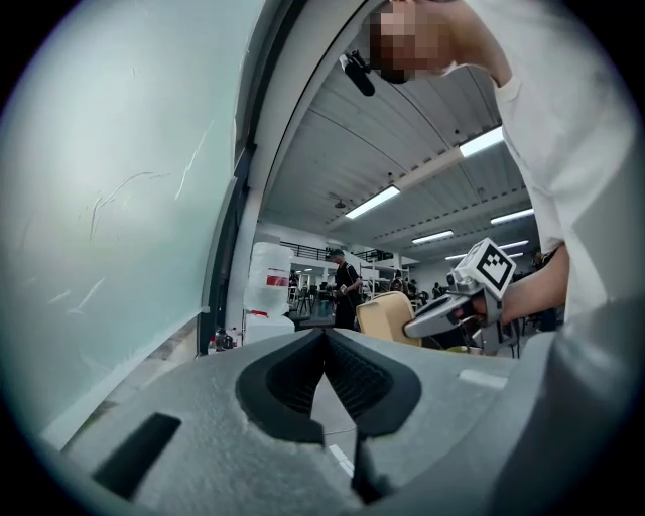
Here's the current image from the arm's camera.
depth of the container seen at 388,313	0.22 m.
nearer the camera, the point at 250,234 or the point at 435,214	The point at 250,234.
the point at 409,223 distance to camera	3.78 m.
